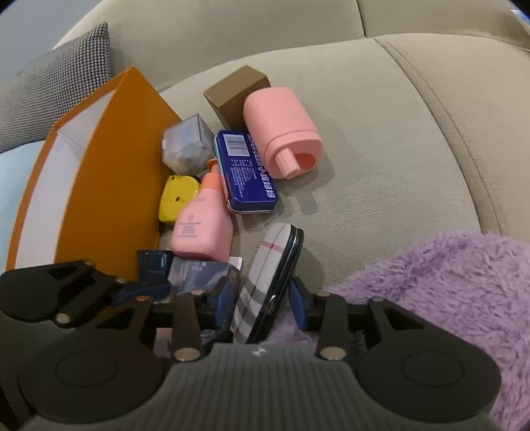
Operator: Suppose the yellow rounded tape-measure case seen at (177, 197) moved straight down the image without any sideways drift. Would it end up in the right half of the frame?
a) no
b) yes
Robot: a
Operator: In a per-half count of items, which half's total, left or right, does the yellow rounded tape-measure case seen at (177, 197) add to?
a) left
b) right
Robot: a
